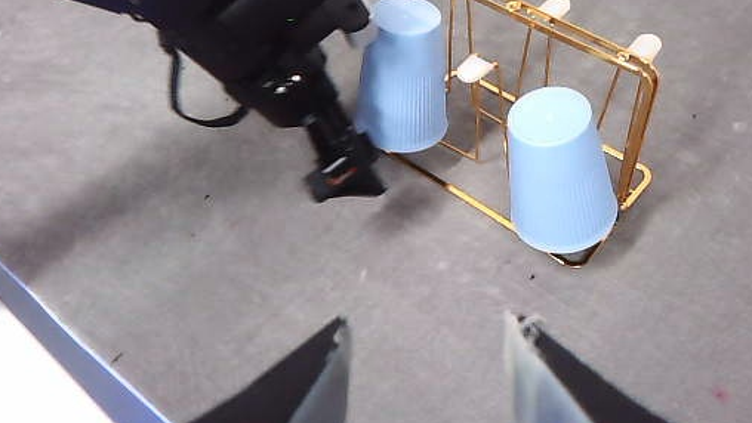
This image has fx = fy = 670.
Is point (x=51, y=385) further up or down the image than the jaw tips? down
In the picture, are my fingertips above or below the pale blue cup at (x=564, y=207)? below
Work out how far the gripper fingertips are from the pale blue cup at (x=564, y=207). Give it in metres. 0.343 metres
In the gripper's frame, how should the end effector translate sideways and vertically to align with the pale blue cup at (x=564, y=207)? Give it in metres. right by 0.088 metres and down by 0.098 metres
